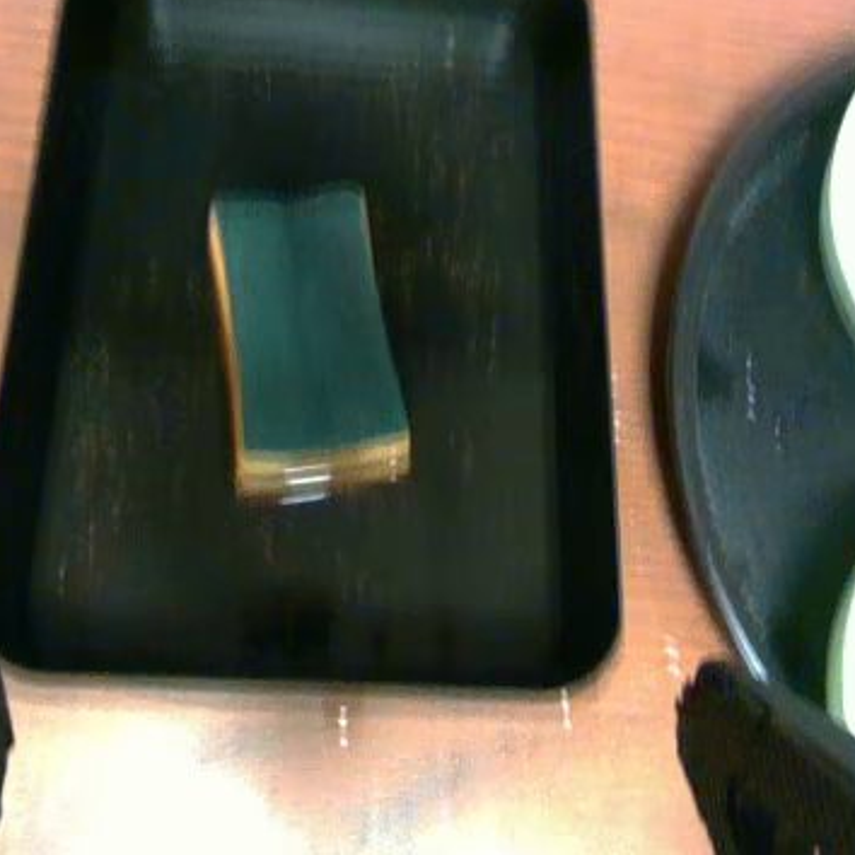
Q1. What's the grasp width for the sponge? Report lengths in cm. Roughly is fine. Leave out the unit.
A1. 5

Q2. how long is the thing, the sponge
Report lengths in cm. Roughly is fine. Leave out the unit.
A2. 10

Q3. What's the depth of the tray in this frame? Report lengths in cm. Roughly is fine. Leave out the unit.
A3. 29

